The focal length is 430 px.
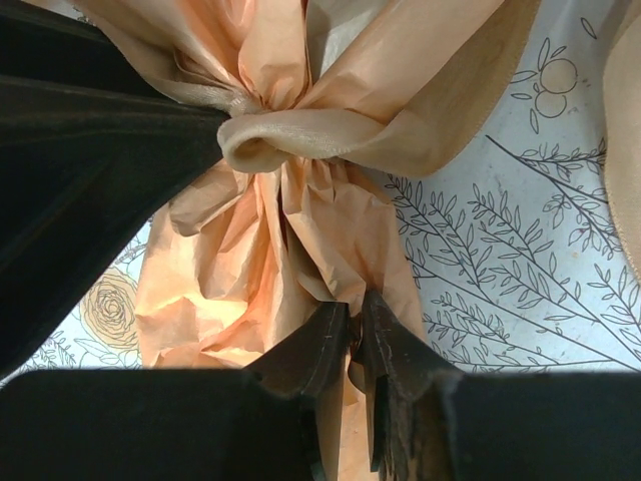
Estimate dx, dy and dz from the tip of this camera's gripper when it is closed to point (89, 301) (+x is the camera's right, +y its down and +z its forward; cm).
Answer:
(-11.4, 0.7, 5.2)

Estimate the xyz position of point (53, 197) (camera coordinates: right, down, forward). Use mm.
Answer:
(-50, -8, 85)

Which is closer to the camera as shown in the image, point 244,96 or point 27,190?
point 27,190

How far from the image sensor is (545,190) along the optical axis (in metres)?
0.127

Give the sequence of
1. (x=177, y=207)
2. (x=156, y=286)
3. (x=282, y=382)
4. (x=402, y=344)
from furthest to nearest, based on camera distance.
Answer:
(x=156, y=286) > (x=177, y=207) > (x=402, y=344) > (x=282, y=382)

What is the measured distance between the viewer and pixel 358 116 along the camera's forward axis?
0.315ft

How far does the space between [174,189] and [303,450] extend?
74 millimetres

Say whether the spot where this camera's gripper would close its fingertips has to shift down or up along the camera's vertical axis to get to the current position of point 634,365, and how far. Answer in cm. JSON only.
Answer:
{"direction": "down", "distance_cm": 2.0}

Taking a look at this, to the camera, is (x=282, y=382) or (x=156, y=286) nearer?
(x=282, y=382)

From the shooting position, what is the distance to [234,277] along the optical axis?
0.423ft

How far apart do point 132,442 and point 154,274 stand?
0.378ft

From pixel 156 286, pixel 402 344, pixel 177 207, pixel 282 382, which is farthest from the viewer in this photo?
pixel 156 286

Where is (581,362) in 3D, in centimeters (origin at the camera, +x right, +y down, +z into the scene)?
(8.5, 4.0, 13.3)

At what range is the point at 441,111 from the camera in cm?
11.2

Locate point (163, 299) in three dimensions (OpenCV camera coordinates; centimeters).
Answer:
(-5.0, 1.9, 14.4)

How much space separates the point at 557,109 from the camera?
0.396 feet

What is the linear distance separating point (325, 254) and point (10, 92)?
73 millimetres

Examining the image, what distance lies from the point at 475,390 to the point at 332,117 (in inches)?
2.89

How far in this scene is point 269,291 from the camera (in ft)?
0.429

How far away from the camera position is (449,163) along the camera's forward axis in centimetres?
13.4

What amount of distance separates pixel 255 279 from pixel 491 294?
0.076m

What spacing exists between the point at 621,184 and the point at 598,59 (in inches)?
1.42

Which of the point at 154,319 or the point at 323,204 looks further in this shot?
the point at 154,319

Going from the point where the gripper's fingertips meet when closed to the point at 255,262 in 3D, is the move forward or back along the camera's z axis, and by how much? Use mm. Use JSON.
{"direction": "back", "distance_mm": 21}

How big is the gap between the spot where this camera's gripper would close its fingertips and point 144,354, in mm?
73

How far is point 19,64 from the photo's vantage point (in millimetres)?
93

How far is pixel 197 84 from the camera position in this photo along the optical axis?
108 millimetres
